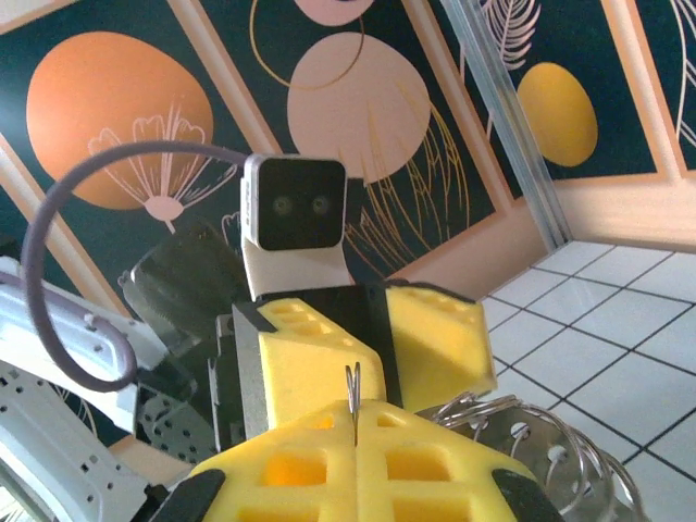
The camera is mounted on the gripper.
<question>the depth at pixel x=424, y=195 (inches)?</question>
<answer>31.2</answer>
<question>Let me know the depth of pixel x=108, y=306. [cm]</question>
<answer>69.2</answer>
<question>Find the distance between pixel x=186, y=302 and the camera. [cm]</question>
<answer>24.3</answer>
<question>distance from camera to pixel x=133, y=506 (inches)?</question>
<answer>16.0</answer>
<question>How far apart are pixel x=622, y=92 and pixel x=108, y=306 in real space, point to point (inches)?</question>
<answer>32.7</answer>
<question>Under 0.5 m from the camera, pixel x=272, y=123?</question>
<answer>No</answer>
